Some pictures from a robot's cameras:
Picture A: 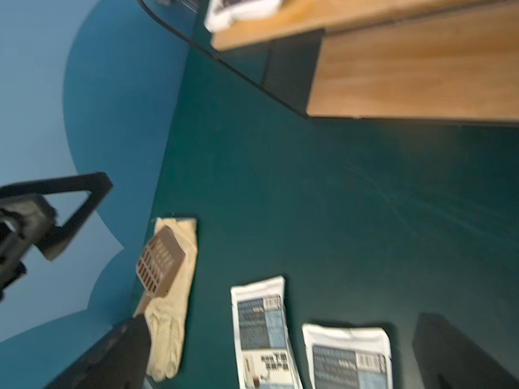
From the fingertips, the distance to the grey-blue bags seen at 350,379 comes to 235 millimetres.
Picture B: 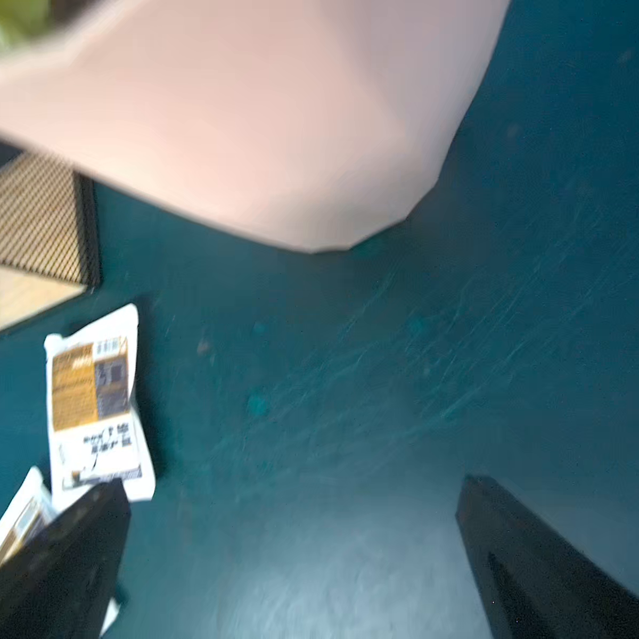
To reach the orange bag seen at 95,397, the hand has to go left.
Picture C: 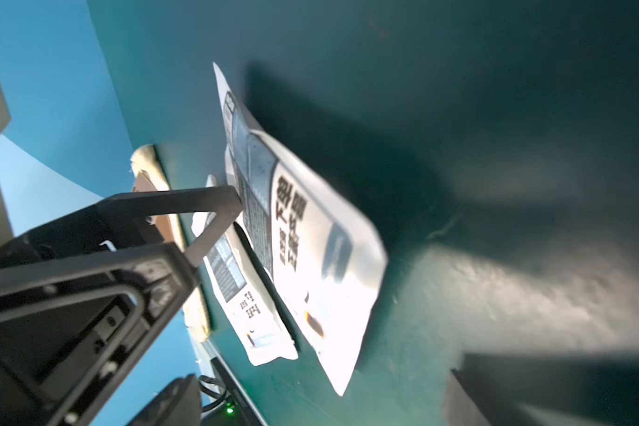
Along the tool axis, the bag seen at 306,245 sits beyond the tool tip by 37 millimetres.
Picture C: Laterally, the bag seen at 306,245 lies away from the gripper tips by 4 millimetres left.
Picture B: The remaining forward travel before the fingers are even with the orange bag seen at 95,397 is 145 millimetres.
